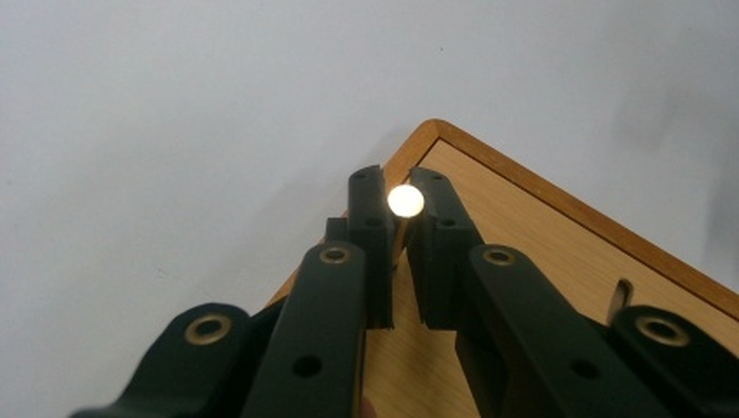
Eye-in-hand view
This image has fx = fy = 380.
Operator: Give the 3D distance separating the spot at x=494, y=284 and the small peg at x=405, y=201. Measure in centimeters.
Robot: 3.4 centimeters.
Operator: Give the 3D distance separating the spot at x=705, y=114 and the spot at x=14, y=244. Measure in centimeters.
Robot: 30.7 centimeters.
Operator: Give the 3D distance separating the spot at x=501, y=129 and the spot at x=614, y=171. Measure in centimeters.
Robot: 5.4 centimeters.
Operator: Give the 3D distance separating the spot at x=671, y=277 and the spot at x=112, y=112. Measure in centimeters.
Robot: 21.2 centimeters.
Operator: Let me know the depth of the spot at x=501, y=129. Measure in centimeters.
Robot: 17.3 centimeters.
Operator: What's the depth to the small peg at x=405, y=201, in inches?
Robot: 3.7 inches.
